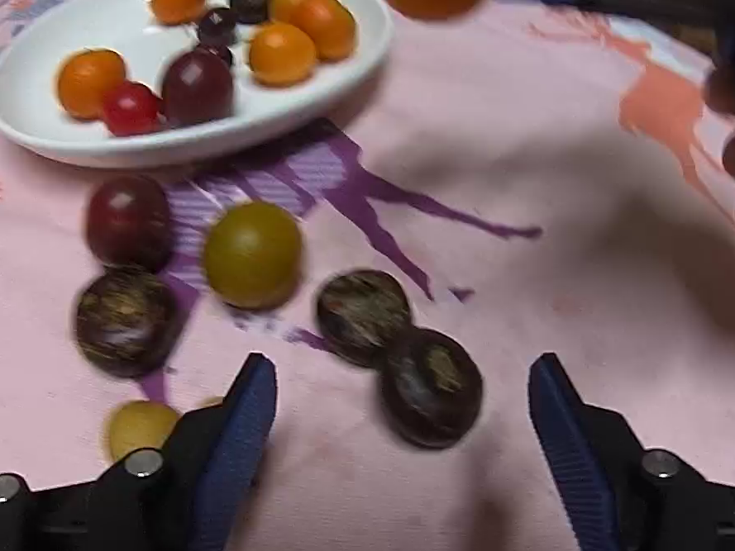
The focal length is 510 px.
Q: If I exchange the positions of the yellow-green fruit @ (250, 252) and the red plum, which way does the yellow-green fruit @ (250, 252) travel in this photo, right or left?
1. left
2. right
A: 1
Q: If someone looked at this image through the back of the sheet, on which side of the red plum would they see the yellow-green fruit @ (250, 252), left or right?
1. left
2. right
A: 1
Q: Hooking the plate @ (26, 71) and towing it leftward across the picture would take it which way, toward the centre or away from the centre?
1. toward the centre
2. away from the centre
A: 2
